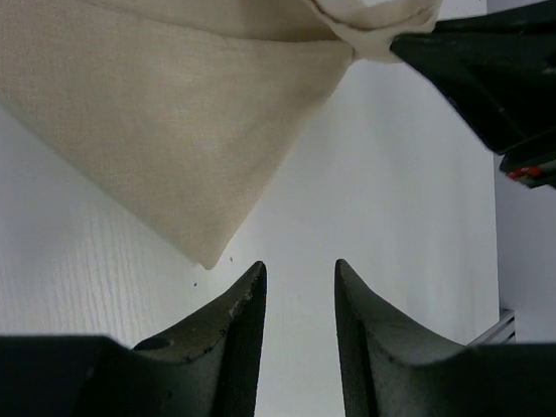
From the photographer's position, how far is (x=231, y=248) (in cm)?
30.9

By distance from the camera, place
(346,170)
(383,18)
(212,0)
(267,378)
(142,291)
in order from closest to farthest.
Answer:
(383,18), (142,291), (212,0), (267,378), (346,170)

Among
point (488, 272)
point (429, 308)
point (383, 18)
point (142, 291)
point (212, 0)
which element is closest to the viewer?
point (383, 18)

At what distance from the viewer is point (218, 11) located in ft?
0.99

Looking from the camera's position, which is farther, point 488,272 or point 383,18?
point 488,272

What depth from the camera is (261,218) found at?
0.33 meters

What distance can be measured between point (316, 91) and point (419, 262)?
0.27 metres

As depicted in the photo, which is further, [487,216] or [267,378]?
[487,216]

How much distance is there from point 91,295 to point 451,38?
0.787 ft

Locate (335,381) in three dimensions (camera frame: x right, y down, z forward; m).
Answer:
(0.058, 0.173, 0.386)

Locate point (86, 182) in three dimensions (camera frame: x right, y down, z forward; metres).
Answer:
(-0.114, -0.015, 0.241)

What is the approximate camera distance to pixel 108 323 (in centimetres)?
24.7

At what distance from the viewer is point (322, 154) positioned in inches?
14.88

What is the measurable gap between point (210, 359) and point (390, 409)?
0.096 ft

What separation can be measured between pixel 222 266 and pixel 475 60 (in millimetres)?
215

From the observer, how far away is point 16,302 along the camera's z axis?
21.7cm

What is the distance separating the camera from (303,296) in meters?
0.36

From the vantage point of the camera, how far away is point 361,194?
1.365 feet

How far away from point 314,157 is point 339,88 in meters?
0.08

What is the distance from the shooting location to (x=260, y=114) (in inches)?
12.71

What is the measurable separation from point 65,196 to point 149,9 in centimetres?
13.4

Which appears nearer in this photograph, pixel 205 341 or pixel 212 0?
pixel 205 341

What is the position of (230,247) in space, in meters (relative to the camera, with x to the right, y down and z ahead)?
(-0.037, 0.030, 0.309)
